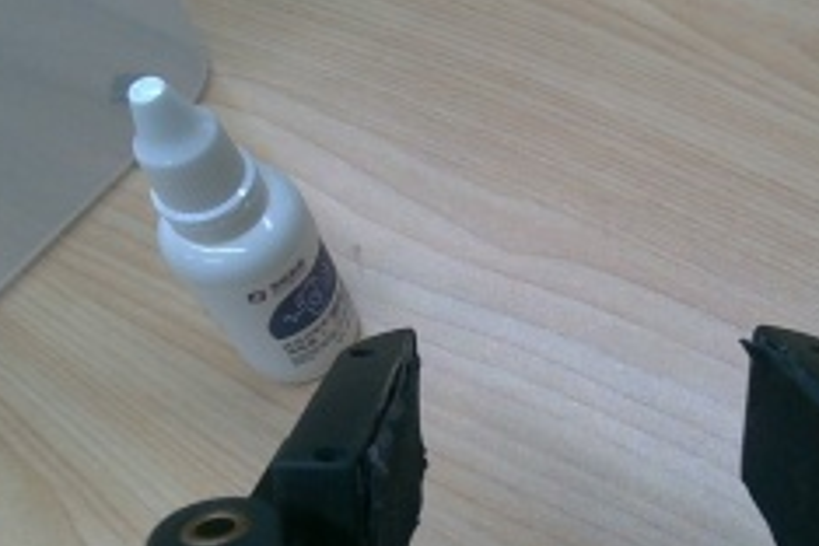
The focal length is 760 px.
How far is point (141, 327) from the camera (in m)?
0.202
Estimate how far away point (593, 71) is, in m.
0.240
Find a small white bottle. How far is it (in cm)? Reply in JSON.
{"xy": [239, 236], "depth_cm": 14.7}
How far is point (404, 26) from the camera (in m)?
0.256
